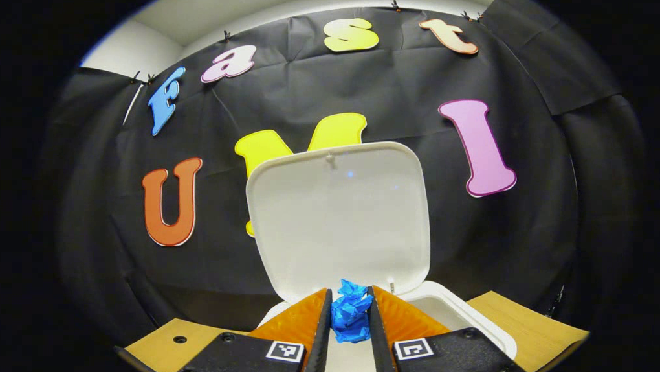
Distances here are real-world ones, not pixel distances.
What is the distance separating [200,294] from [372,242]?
1.695 feet

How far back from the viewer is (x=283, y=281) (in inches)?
7.67

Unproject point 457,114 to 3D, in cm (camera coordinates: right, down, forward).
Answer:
(33.0, -22.6, 44.4)

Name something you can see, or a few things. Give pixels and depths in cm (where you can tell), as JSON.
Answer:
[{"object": "upright lid", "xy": [338, 218], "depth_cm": 19.5}, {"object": "crumpled paper", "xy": [350, 310], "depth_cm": 10.4}, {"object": "open bin", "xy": [490, 331]}]

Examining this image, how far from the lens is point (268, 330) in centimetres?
7.4

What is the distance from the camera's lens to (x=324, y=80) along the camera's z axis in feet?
1.70

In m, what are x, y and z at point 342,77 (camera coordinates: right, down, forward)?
(0.027, -0.353, 0.518)

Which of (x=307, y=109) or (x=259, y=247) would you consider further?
(x=307, y=109)

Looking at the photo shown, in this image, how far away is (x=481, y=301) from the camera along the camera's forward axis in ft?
1.20

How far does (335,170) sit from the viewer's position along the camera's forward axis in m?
0.20

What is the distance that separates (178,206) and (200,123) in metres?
0.28

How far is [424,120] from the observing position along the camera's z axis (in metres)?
0.46

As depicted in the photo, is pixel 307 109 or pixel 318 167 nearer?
pixel 318 167

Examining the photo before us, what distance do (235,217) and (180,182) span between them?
0.22 metres

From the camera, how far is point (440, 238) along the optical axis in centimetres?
43.6

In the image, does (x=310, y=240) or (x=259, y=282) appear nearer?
(x=310, y=240)

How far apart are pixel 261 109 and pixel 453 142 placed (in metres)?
0.50

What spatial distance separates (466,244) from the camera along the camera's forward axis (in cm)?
41.8
